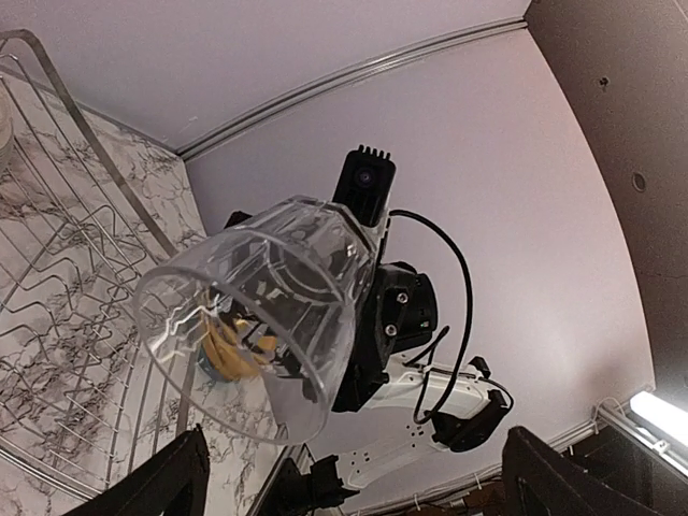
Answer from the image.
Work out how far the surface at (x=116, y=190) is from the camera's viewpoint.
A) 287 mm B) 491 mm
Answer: B
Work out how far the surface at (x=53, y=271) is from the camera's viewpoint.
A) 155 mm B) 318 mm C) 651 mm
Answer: B
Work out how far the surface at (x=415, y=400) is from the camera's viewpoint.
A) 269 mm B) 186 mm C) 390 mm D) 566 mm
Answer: C
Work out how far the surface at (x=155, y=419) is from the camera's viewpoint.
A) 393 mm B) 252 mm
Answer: A
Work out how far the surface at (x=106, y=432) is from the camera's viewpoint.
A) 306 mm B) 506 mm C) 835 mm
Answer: A
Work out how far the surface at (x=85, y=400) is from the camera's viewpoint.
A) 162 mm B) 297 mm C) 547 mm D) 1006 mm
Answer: B
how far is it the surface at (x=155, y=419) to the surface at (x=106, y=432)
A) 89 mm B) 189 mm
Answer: A
